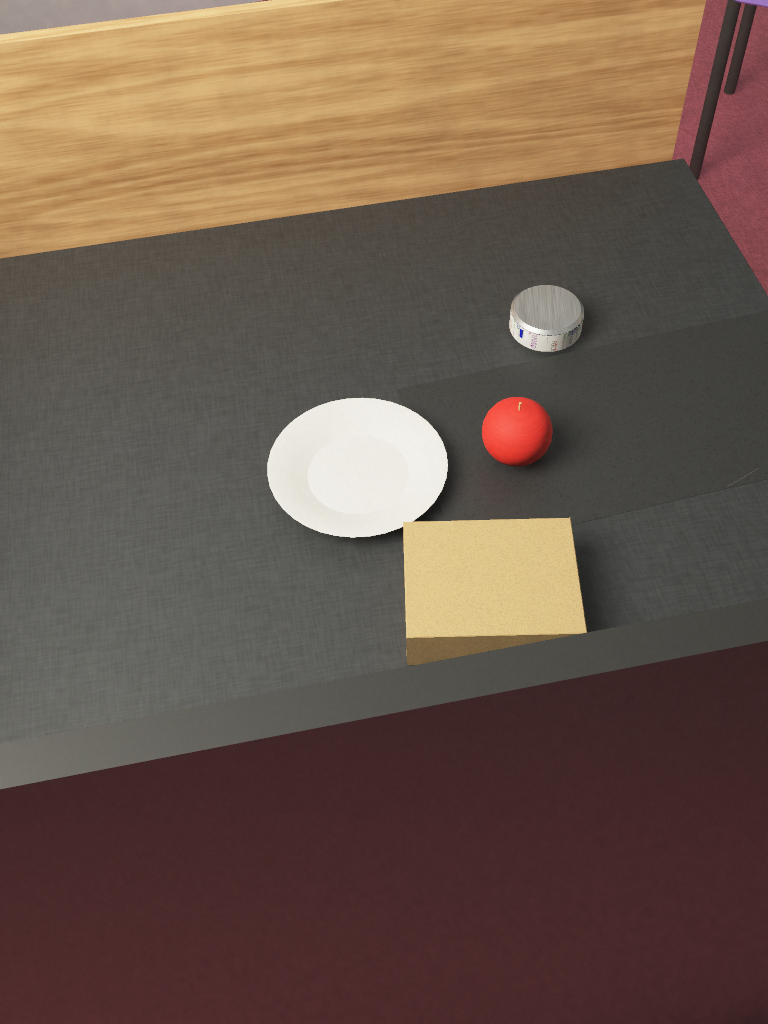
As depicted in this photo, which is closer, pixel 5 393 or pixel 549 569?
pixel 549 569

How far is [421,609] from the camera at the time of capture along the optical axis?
3.319ft

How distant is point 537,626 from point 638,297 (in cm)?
52.4

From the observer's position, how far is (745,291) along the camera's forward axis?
1.33 meters

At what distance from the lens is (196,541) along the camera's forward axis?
1.13 meters

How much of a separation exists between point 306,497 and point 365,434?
10.8 cm

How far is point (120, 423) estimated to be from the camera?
1230mm

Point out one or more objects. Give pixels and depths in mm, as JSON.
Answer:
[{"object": "can", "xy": [546, 318], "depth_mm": 1265}, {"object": "plate", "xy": [357, 467], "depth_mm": 1177}]

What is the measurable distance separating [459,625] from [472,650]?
1.23 inches

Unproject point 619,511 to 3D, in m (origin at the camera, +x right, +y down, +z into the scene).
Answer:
(0.244, -0.001, 1.138)

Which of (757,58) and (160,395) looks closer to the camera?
(160,395)

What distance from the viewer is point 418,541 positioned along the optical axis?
41.66 inches

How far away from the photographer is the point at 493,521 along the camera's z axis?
107.0cm

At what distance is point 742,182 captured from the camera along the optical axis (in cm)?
255.5

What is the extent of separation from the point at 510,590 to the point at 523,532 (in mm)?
69

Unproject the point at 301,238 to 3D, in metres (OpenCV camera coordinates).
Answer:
(-0.106, -0.353, 1.416)

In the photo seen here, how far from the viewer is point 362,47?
52.66 inches
